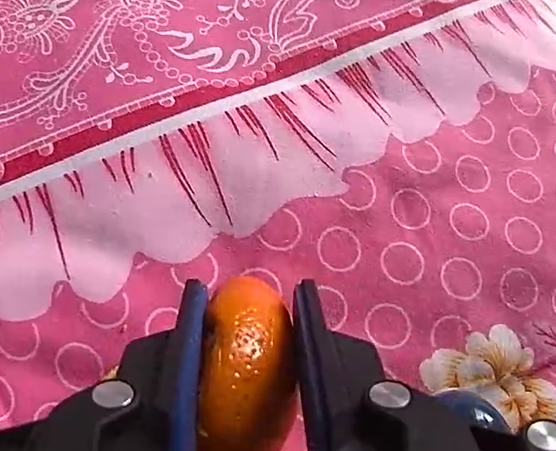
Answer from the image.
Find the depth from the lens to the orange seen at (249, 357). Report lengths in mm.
106mm

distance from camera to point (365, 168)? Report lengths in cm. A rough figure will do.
18cm

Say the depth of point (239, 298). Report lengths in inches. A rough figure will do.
5in

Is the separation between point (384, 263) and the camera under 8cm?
no

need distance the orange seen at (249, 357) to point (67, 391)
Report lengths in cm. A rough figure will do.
7cm

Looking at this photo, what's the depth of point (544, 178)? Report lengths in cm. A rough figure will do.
18cm

